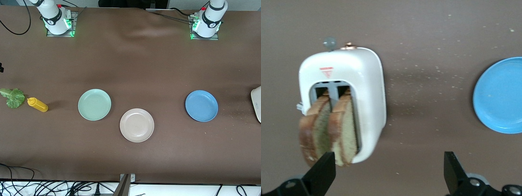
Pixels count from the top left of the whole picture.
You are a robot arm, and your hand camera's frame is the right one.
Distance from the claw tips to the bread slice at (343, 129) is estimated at 14.2 cm.
